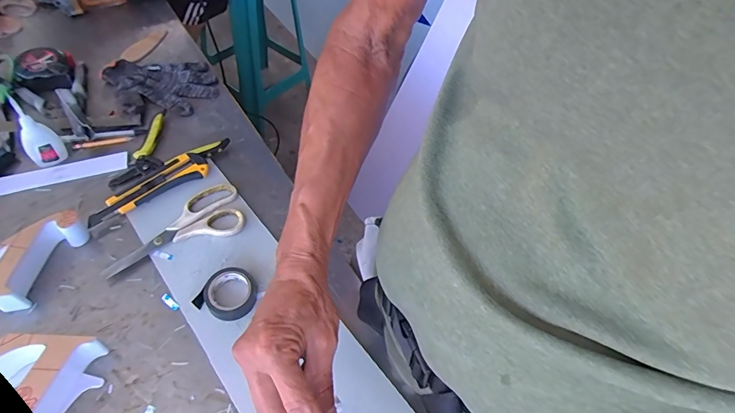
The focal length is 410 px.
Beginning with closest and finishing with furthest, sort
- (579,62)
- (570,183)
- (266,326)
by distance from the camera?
(579,62) < (570,183) < (266,326)

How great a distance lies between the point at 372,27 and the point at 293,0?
155.3cm

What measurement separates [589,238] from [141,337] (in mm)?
443

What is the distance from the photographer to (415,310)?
0.948ft

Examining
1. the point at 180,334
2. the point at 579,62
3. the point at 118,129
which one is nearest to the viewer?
the point at 579,62

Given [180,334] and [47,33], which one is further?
[47,33]

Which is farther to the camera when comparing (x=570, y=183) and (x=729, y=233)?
(x=570, y=183)

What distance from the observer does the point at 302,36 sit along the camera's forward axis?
5.763 feet

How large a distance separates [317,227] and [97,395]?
0.294 meters

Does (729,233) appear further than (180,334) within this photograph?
No

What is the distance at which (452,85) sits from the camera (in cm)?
31.0

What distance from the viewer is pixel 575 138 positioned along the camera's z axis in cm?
20.1

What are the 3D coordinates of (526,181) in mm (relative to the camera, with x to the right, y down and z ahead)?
(90, -15, 244)

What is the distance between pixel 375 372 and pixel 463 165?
266 mm

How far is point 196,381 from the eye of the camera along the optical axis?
16.55 inches

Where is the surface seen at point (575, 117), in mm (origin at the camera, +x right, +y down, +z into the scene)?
(94, -41, 196)

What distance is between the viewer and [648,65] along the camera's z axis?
0.164 m

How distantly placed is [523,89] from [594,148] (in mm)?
47

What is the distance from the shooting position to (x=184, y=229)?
0.511 meters

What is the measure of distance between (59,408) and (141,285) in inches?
5.48

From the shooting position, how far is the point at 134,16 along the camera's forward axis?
32.23 inches

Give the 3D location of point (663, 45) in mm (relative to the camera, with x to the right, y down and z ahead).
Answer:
(106, -59, 157)

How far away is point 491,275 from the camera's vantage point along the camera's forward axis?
25.1 cm
